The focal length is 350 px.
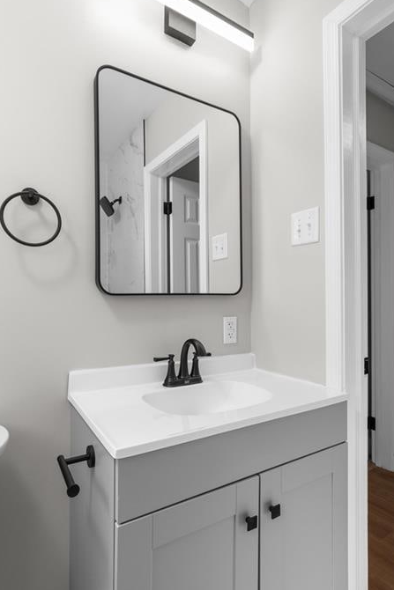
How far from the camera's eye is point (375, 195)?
251 centimetres

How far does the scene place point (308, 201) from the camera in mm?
1308

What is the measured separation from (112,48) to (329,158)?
0.87 meters

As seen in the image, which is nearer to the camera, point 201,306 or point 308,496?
point 308,496

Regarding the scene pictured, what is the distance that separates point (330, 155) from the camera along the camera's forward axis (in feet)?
4.00

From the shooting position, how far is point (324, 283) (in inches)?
49.0

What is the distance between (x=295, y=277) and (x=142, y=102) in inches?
34.3

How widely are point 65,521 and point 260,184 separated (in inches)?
58.5

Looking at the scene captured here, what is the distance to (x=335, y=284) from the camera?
1.20m

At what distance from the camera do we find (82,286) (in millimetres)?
1200

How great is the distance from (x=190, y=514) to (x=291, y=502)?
0.35m

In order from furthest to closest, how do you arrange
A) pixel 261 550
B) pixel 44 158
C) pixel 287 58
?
1. pixel 287 58
2. pixel 44 158
3. pixel 261 550

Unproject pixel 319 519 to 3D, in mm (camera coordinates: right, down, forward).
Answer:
(376, 692, 1080)

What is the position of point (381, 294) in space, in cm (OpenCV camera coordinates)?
(129, 0, 248)

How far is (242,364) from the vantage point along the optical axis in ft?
5.05

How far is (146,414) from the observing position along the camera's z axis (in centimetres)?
96

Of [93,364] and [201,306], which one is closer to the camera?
[93,364]

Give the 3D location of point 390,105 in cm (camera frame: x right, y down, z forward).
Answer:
(133, -130, 244)

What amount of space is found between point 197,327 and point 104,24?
1159mm

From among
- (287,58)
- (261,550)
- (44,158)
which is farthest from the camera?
(287,58)

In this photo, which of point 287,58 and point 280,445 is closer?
point 280,445

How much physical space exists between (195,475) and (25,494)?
2.10 feet

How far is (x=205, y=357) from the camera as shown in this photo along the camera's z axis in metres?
1.44
